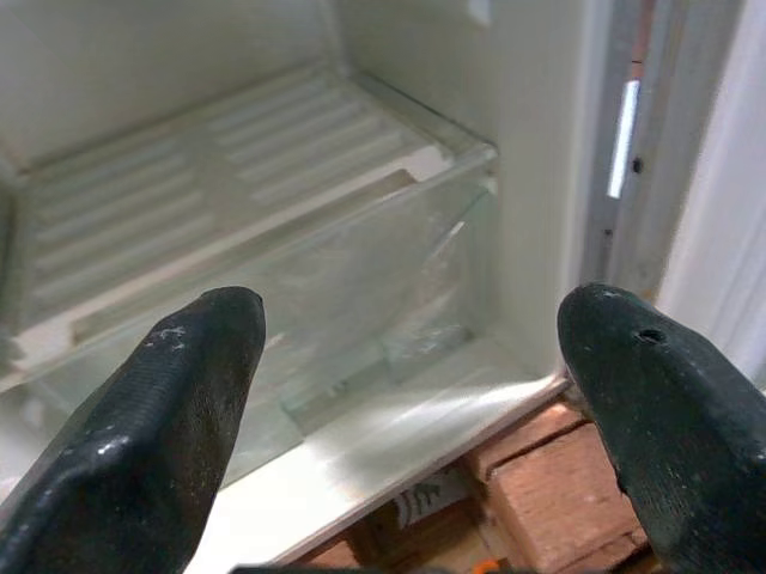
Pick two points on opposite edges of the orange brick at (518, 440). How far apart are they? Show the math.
Physical size ≈ 12.1 cm
Edge pixels: (471, 470), (571, 408)
Size in the image = √((571 - 471)² + (470 - 408)²) = 118 px
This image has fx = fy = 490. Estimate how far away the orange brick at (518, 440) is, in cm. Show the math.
Distance from the camera = focal length · physical size / size in the image = 490 · 12.1 / 118 = 50.2 cm
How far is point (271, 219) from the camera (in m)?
0.312
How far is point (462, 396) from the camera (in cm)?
47.0
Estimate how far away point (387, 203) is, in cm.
34.8
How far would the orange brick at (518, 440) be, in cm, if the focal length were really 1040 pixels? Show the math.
Distance from the camera = focal length · physical size / size in the image = 1040 · 12.1 / 118 = 106.6 cm
